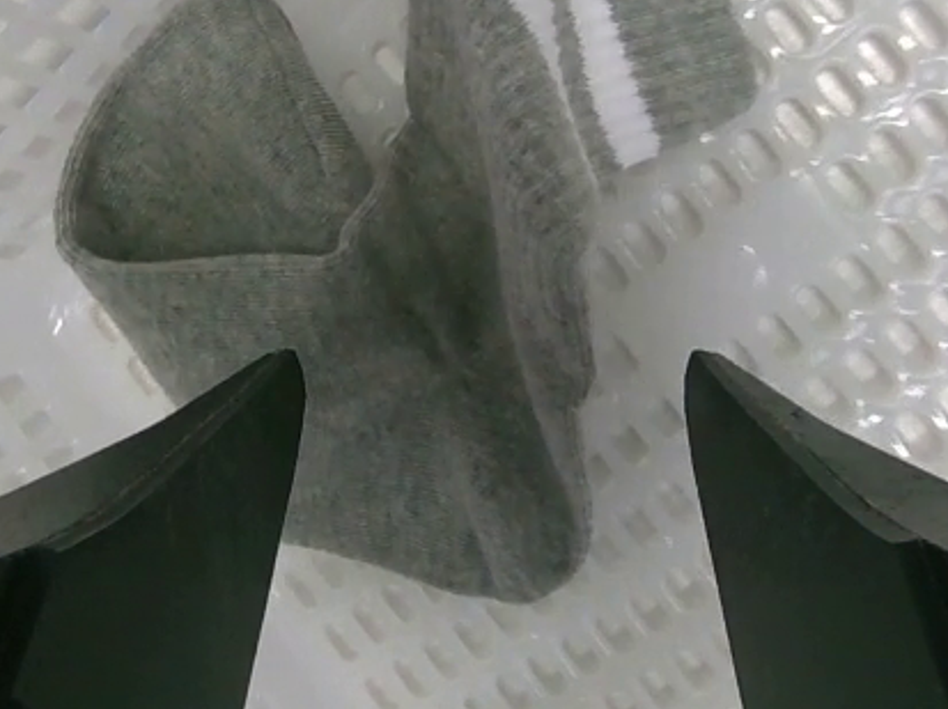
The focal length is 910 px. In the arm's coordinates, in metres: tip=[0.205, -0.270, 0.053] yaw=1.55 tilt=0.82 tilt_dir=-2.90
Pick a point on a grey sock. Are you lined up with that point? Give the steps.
Grey sock: at (453, 232)
Where the gripper would land if lowered vertically: (519, 333)
Offset right in the picture ≈ -0.015 m
Offset up in the picture ≈ 0.018 m
Picture right, in the arm's axes = (cos(yaw), sin(yaw)) = (cos(1.55), sin(1.55)) = (0.021, 1.000)
Picture up, in the arm's axes = (-sin(yaw), cos(yaw)) = (-1.000, 0.021)
Move = offset right × picture right + offset up × picture up = -0.015 × (0.021, 1.000) + 0.018 × (-1.000, 0.021) = (-0.018, -0.015) m
New position = tip + move = (0.205, -0.270) + (-0.018, -0.015) = (0.187, -0.285) m
Distance to move = √((-0.018)² + (-0.015)²) = 0.023 m
Lined up (within 0.02 m)? 0.023 ≥ 0.02, so no
